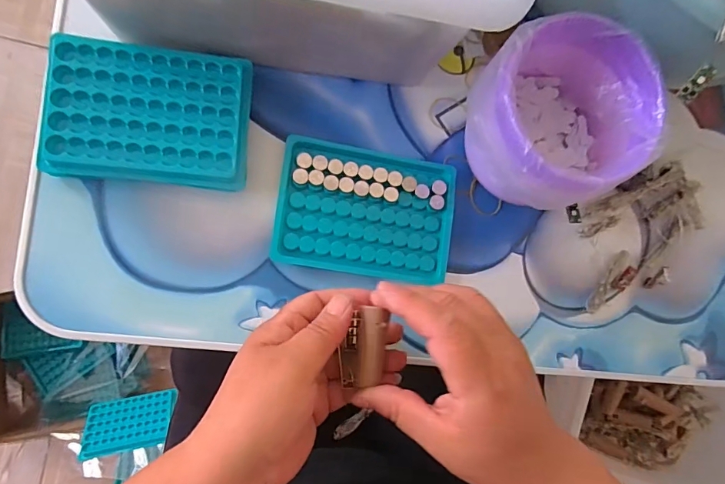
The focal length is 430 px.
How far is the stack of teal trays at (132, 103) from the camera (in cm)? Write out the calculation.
Endpoints: (42, 103), (249, 121)
True size ≈ 14.4 cm
Size in pixels = √((249 - 42)² + (121 - 103)²) = 208 px
Depth = focal length · true size / size in pixels = 430 · 14.4 / 208 = 29.8 cm
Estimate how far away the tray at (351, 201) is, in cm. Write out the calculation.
Endpoints: (278, 196), (452, 224)
True size ≈ 13.4 cm
Size in pixels = √((452 - 278)² + (224 - 196)²) = 176 px
Depth = focal length · true size / size in pixels = 430 · 13.4 / 176 = 32.7 cm
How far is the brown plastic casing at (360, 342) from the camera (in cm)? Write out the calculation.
Endpoints: (367, 305), (357, 388)
True size ≈ 5.2 cm
Size in pixels = √((367 - 357)² + (388 - 305)²) = 84 px
Depth = focal length · true size / size in pixels = 430 · 5.2 / 84 = 26.6 cm
